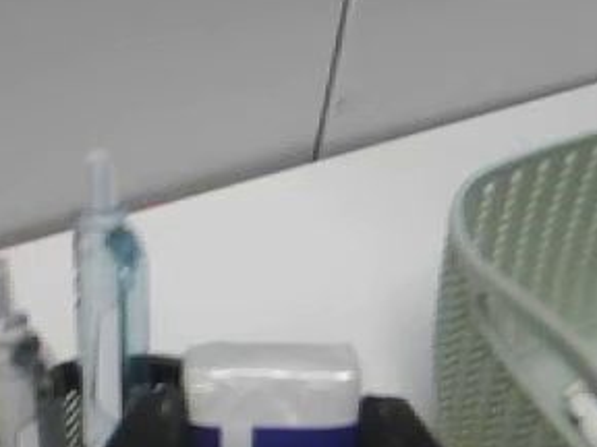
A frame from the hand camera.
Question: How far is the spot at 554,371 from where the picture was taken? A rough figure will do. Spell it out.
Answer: Three hundred thirty-six millimetres.

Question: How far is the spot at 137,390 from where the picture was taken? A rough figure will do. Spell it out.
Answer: One hundred ninety-six millimetres.

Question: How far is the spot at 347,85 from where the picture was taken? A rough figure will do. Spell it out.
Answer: Four hundred three millimetres.

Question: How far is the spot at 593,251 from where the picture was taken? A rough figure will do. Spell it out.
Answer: Three hundred thirty-three millimetres.

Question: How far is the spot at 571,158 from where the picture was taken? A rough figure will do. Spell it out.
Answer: Three hundred millimetres.

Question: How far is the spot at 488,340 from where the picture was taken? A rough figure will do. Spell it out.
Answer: Two hundred forty-nine millimetres.

